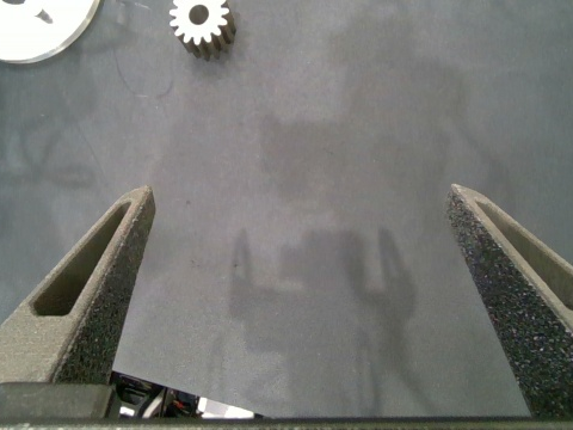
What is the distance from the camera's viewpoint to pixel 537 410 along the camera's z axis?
0.085 meters

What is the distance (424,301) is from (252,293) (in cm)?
12.1

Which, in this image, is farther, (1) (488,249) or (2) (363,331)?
(2) (363,331)

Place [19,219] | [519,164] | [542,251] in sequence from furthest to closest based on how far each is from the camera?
[19,219]
[519,164]
[542,251]

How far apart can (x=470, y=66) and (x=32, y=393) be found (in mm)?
302

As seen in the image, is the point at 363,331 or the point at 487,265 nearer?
the point at 487,265

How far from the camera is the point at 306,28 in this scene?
11.14 inches

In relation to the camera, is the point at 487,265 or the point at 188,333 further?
the point at 188,333

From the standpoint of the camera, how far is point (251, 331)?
0.282m

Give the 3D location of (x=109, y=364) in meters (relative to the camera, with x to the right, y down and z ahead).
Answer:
(-0.042, 0.035, 0.089)

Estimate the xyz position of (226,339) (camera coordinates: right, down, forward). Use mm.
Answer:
(-45, 92, 283)

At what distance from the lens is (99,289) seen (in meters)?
0.081

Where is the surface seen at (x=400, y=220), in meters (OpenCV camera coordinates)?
(0.079, 0.004, 0.276)

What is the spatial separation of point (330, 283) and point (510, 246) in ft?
0.619

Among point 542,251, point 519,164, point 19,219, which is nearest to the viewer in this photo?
point 542,251

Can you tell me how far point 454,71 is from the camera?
27.5 cm

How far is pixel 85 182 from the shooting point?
29.4cm

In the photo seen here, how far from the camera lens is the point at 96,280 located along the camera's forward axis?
8.3 cm

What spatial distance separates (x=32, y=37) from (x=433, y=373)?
38.9 centimetres

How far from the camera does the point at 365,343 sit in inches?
10.86

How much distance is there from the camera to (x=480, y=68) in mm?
274

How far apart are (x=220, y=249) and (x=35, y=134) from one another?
0.581 feet

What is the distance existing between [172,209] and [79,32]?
15.9cm
